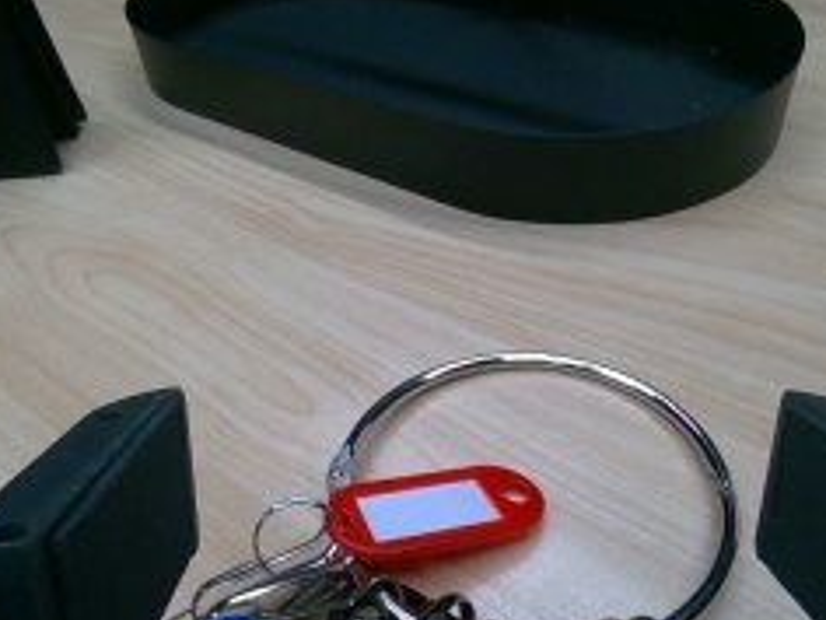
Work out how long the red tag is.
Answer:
0.05 metres
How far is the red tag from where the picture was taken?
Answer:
0.15 metres
